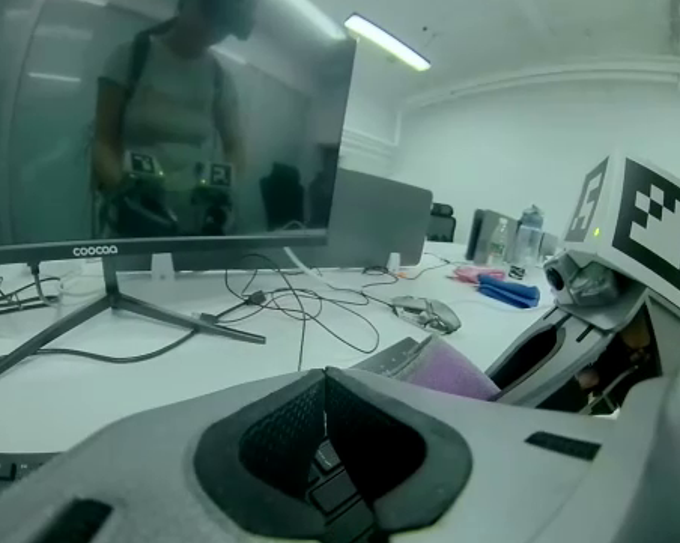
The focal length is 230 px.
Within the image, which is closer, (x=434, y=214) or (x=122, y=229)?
(x=122, y=229)

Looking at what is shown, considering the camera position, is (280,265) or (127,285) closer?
(127,285)

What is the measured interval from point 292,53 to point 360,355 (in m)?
0.393

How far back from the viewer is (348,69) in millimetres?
284

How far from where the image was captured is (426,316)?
1.126 feet

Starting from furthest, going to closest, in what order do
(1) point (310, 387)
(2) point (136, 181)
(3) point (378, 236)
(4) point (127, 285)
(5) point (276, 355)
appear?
(3) point (378, 236)
(4) point (127, 285)
(5) point (276, 355)
(2) point (136, 181)
(1) point (310, 387)

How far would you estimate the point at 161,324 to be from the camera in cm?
23.3

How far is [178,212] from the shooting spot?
0.648 feet

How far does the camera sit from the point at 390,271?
636 mm

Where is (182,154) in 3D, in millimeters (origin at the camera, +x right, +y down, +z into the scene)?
(-157, -118, 180)

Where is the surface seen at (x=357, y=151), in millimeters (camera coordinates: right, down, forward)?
(314, -1992, 3479)

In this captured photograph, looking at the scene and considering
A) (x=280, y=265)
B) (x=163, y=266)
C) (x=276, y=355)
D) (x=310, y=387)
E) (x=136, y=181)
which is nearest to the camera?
(x=310, y=387)

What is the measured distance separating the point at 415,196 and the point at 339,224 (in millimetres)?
258

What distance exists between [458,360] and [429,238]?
9.758 ft

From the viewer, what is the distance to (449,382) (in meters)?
0.129

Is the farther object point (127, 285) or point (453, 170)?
point (453, 170)

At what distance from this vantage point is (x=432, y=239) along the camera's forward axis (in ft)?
9.423

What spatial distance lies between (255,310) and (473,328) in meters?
0.366

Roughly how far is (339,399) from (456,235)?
11.315 ft

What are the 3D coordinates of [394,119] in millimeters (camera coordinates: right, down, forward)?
(999, -2614, 3438)

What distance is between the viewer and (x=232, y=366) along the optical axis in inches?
8.17

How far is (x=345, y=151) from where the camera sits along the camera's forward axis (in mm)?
3409

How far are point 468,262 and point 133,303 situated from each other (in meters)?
1.135
